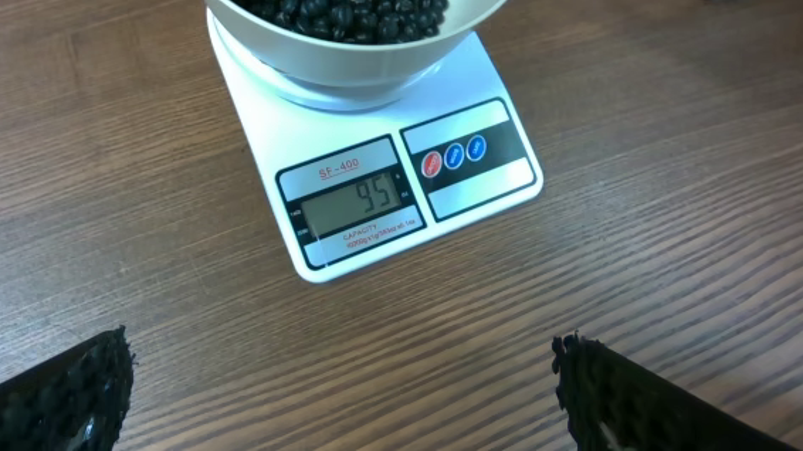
Question: How far ahead of your fingertips is the scale at (285, 141), counting only the way the gripper faces? Answer in metres. Answer in JSON.
Answer: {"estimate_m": 0.164}

Question: sideways move needed to align with the scale at (285, 141)? Answer in metres. Answer in JSON. Positive means right.
Answer: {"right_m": -0.037}

Question: Fingertips to the display at (352, 203), what's the distance? Answer in metres. Answer in JSON.
Answer: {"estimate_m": 0.154}

